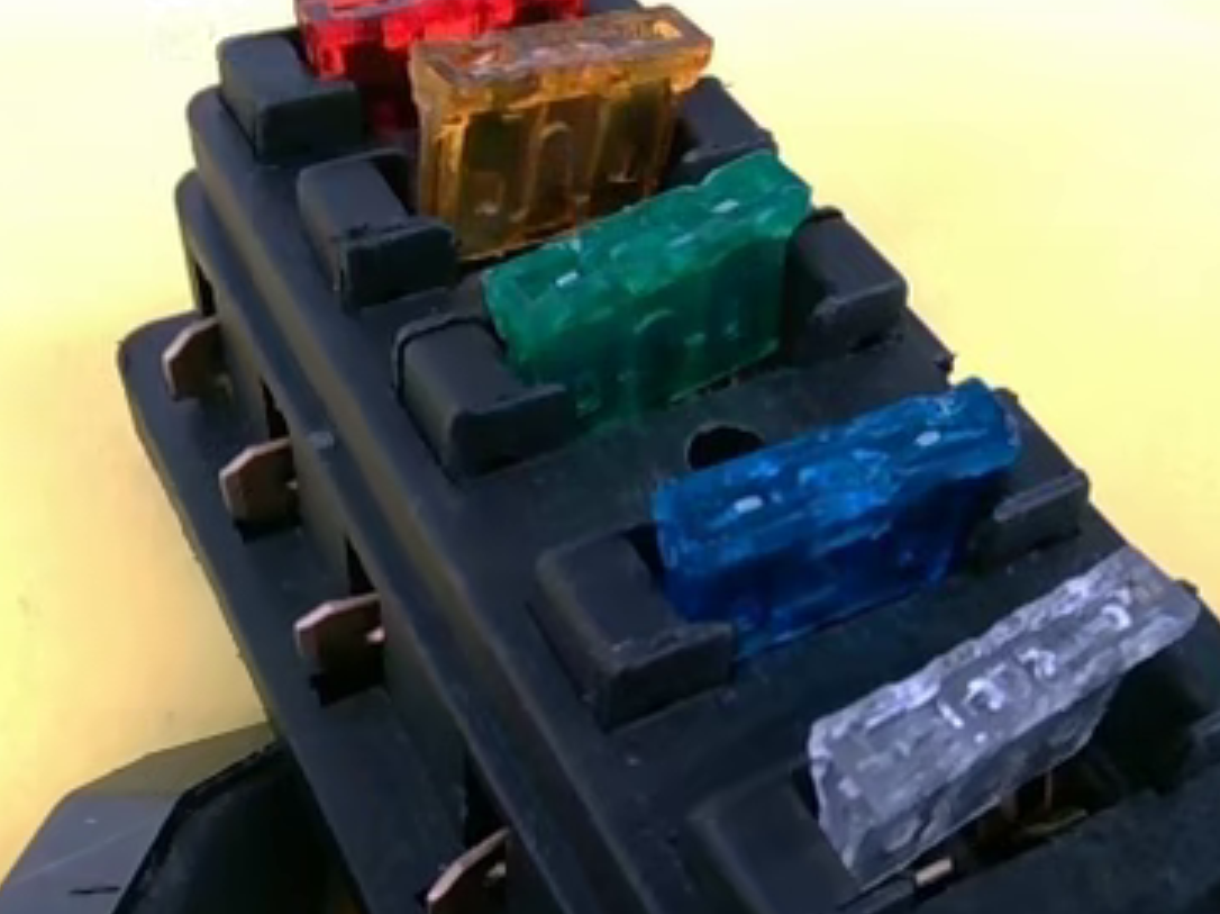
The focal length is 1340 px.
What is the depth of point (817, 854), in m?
0.07
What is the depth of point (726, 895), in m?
0.07
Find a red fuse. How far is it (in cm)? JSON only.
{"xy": [358, 21], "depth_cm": 10.1}
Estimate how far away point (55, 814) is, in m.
0.08
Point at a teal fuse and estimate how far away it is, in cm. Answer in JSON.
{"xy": [642, 308], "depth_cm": 8.5}
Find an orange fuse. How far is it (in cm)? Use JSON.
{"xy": [544, 116], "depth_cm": 9.6}
